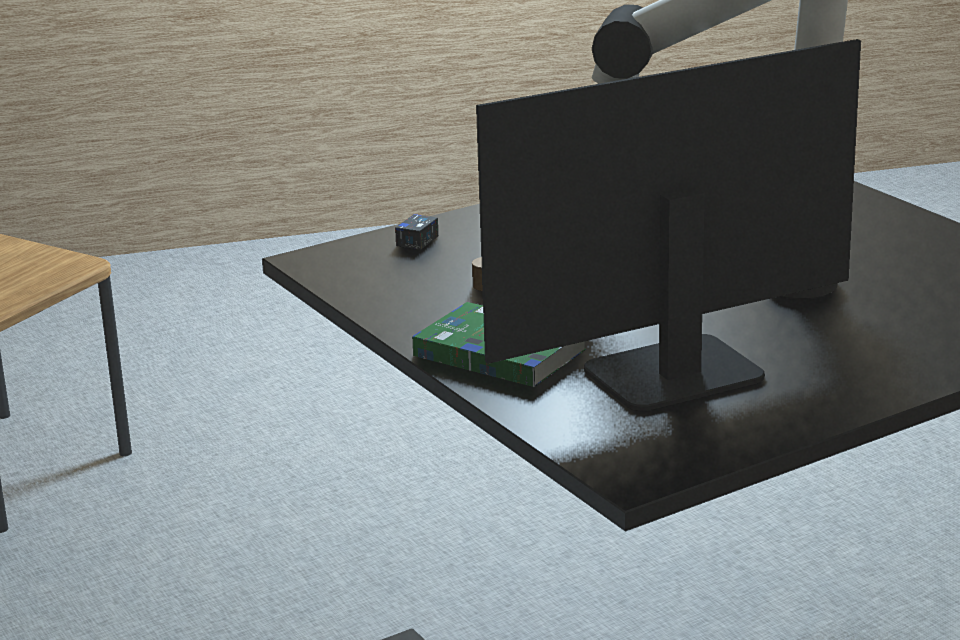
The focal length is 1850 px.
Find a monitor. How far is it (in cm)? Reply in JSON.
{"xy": [665, 212], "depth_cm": 251.3}
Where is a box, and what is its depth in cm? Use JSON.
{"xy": [416, 231], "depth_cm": 309.9}
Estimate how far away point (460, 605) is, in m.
3.542
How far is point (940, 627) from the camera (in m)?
3.422
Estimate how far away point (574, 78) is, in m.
5.338
